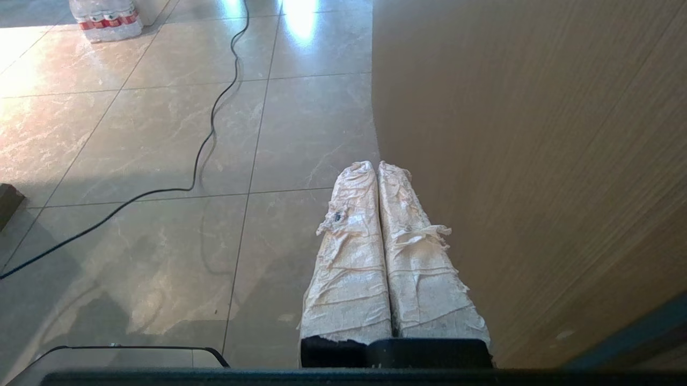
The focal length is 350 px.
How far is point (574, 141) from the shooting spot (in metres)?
0.195

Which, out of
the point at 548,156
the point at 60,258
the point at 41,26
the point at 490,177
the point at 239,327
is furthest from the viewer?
the point at 41,26

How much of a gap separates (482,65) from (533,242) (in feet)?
0.522

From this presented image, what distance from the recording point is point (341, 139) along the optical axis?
3.771 ft

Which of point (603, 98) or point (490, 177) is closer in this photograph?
point (603, 98)

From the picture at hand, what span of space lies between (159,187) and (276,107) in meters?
0.491

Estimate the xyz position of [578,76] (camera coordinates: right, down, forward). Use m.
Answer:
(0.129, -0.065, 0.186)

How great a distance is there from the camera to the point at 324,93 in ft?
4.370

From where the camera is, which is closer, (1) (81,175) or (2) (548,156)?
(2) (548,156)

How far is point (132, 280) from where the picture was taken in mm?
847

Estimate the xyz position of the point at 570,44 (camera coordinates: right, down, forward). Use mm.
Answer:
(127, -84, 191)

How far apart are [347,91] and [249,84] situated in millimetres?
400

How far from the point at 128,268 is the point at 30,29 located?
1.833 meters

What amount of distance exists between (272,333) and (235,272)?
184mm

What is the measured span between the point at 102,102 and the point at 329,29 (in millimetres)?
1037

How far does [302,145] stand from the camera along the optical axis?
1141 mm

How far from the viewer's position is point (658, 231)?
151 millimetres

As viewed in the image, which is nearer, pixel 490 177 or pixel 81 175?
pixel 490 177

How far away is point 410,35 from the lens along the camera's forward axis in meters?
0.568

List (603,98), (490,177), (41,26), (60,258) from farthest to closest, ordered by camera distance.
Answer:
(41,26)
(60,258)
(490,177)
(603,98)

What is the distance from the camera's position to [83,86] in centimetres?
144.2

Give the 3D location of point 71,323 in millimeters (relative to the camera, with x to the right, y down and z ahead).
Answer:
(-615, 293, 782)

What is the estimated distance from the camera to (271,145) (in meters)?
1.148
